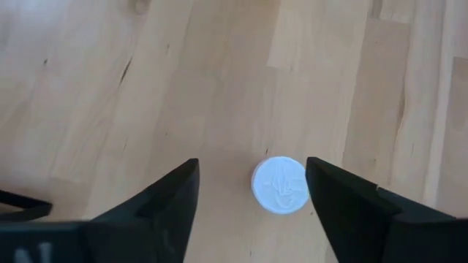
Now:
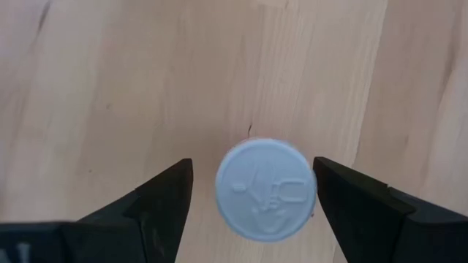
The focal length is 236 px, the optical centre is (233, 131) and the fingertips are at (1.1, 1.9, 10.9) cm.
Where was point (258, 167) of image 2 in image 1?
[277, 172]
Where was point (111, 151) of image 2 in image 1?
[168, 165]
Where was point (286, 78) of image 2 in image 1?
[291, 118]
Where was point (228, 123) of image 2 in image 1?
[251, 147]
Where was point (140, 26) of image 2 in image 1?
[191, 79]
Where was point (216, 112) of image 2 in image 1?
[243, 140]
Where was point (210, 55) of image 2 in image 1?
[239, 100]
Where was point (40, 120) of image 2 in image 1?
[119, 141]
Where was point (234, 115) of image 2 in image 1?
[255, 142]
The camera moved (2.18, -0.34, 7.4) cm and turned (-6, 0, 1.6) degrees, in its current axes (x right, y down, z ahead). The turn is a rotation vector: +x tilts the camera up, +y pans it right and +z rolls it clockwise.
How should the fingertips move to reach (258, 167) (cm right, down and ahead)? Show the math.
Same point in image 1: (277, 172)
Lens distortion: small
With the camera's turn undone = (277, 172) rotated by (6, 0, -1.6) degrees = (277, 146)
Disparity in y = 146 − 167 = -21 px
Pixels from centre = 146 − 131 = 15 px
Depth = (focal length × move down − pixels from centre × move ahead) ÷ disparity = (236 × (-0.34) − 15 × 7.4) ÷ (-21) = (-80.24 − 111) ÷ (-21) = -191.24 ÷ (-21) = 9.1 cm
Right of the camera = (x − centre x) × depth ÷ focal length = (258 − 233) × 9.1 ÷ 236 = 1.0 cm
Down from the camera = (y − centre y) × depth ÷ focal length = (167 − 131) × 9.1 ÷ 236 = 1.4 cm
From the fingertips = (right, down, depth) − fingertips = (1.0, 1.4, 9.1) − (1.1, 1.9, 10.9) = (-0.1, -0.5, -1.8) cm
Between the fingers? maybe
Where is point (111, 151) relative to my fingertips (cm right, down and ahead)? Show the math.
Same point in image 1: (168, 165)
Lens distortion: small
With the camera's turn undone = (168, 165) rotated by (6, 0, -1.6) degrees = (169, 142)
Disparity in x = 169 − 111 = 58 px
Pixels from centre = 169 − 233 = -64 px
Depth = (focal length × move right − pixels from centre × move ahead) ÷ disparity = (236 × 2.18 − (-64) × 7.4) ÷ 58 = (514.48 − (-473.6)) ÷ 58 = 988.08 ÷ 58 = 17.0 cm
Right of the camera = (x − centre x) × depth ÷ focal length = (111 − 233) × 17.0 ÷ 236 = -8.8 cm
Down from the camera = (y − centre y) × depth ÷ focal length = (151 − 131) × 17.0 ÷ 236 = 1.4 cm
From the fingertips = (right, down, depth) − fingertips = (-8.8, 1.4, 17.0) − (1.1, 1.9, 10.9) = (-9.9, -0.5, 6.1) cm
Between the fingers? no
